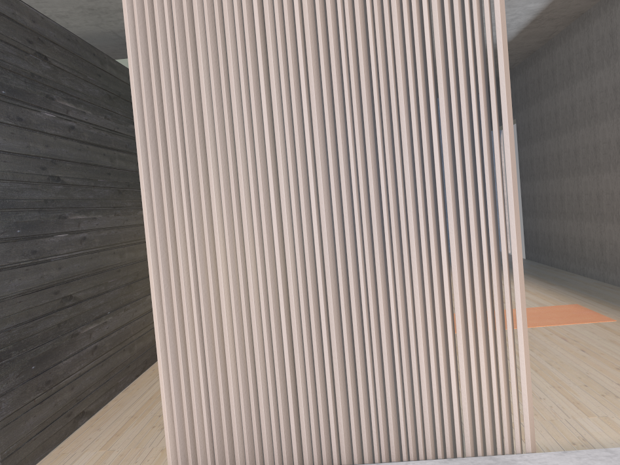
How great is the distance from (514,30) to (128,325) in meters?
5.09

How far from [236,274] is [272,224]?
19 cm

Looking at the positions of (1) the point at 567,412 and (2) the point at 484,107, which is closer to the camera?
(2) the point at 484,107

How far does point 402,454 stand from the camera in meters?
1.74

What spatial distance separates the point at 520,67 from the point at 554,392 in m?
6.18

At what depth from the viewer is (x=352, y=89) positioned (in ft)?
5.57

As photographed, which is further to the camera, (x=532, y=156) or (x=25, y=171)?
(x=532, y=156)

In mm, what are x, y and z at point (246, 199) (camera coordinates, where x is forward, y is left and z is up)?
(1737, 189, 99)

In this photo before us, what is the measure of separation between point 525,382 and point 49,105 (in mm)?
2598

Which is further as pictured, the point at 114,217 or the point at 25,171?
the point at 114,217

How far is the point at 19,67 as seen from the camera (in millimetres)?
2736

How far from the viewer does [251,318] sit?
5.75 feet

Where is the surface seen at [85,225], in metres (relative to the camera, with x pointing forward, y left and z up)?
(3.29, 1.27, 0.04)

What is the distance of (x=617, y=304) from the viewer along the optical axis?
485 cm

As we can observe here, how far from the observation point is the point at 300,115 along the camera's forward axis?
1.73m

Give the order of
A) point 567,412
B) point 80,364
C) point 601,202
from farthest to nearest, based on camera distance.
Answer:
point 601,202
point 80,364
point 567,412

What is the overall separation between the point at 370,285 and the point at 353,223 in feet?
0.63

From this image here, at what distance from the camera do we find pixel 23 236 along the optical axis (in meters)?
2.66

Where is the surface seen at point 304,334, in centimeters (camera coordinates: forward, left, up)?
(174, 2, -31)

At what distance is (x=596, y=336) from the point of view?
3884 millimetres

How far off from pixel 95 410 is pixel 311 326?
2.03 metres

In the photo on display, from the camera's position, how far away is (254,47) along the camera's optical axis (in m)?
1.73

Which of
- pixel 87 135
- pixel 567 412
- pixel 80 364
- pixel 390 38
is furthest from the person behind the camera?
pixel 87 135
